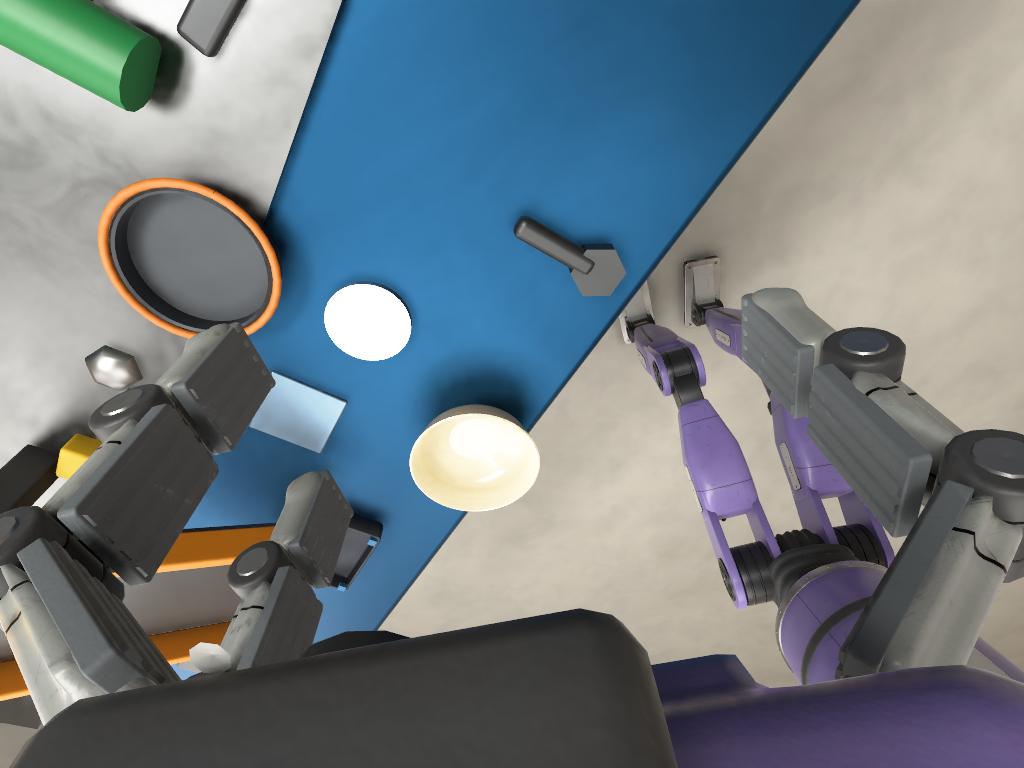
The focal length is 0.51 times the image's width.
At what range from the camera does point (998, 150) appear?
54.06 inches

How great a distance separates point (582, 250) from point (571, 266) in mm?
18

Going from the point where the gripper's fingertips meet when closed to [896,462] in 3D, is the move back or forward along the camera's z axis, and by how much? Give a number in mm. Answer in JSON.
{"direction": "back", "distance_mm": 64}

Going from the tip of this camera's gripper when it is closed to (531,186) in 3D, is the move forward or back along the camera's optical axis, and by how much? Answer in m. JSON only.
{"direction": "forward", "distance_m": 0.350}

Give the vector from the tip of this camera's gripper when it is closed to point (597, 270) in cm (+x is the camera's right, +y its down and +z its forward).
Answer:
(8.4, -11.1, 37.7)

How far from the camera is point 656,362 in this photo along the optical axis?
3.657ft

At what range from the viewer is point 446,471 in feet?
2.201

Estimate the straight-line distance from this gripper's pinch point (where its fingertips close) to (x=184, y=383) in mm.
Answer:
81

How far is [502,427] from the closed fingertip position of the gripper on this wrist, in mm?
496

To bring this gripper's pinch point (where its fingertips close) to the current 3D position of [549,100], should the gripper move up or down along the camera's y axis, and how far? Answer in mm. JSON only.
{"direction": "up", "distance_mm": 244}

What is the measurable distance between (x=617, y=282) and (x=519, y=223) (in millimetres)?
116

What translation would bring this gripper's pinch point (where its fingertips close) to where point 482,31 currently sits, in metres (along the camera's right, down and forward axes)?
(-0.024, -0.284, 0.281)

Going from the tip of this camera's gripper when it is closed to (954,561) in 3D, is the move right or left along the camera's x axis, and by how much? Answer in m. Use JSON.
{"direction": "right", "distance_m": 0.059}

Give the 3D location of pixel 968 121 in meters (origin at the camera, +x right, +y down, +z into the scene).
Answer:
(1.133, -0.651, 1.332)

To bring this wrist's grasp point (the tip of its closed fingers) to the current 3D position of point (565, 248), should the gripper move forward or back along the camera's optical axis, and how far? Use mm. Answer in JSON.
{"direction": "forward", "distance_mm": 362}

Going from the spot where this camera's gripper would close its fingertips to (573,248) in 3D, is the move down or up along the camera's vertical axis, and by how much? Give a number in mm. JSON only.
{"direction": "up", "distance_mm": 129}

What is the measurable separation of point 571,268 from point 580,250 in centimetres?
2.0

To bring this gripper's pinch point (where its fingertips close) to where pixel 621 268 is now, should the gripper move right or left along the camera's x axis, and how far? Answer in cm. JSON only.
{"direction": "right", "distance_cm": 10.8}

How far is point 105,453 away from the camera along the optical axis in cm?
9.8

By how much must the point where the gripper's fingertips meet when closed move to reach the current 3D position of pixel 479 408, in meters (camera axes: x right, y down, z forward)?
(-0.036, 0.029, 0.441)
